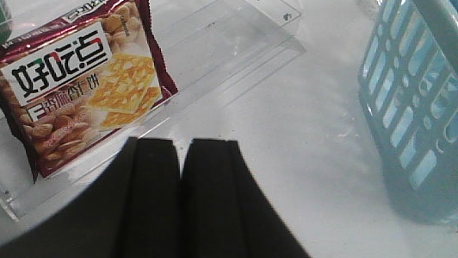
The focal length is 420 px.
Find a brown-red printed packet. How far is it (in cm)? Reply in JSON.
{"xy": [74, 79], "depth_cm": 32.4}
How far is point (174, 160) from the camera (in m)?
0.103
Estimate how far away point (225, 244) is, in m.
0.074
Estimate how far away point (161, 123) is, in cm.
40.5
